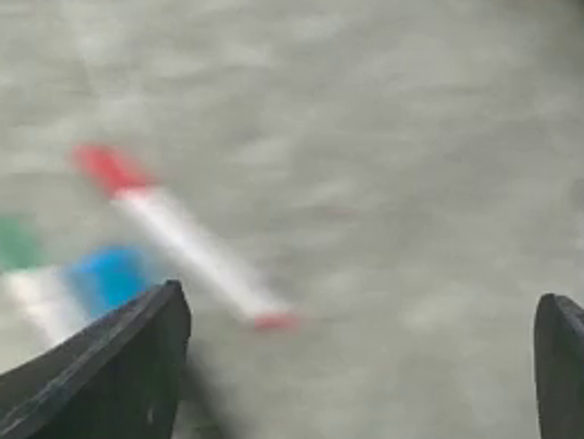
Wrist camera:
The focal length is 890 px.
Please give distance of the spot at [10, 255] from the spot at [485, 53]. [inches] approx. 10.5 inches
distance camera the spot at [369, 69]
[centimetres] approx. 47.5 centimetres
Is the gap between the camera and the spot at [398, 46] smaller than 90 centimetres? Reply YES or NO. YES
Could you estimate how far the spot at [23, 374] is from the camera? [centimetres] approx. 10.8 centimetres
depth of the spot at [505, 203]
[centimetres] approx. 46.5 centimetres
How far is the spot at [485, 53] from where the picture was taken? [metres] approx. 0.489 metres
